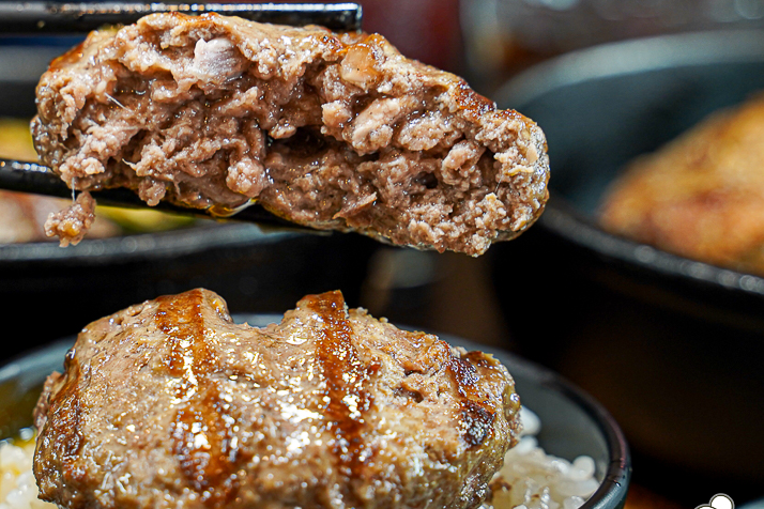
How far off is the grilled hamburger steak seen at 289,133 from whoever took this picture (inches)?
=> Maybe 8.9 inches.
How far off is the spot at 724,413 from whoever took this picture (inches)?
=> Maybe 11.3 inches.
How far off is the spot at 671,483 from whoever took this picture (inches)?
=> Maybe 11.9 inches.
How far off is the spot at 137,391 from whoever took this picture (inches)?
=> Maybe 8.3 inches.
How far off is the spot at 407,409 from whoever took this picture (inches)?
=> Maybe 8.2 inches.
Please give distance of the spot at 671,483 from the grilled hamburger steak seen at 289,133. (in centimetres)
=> Looks like 13.8 centimetres.
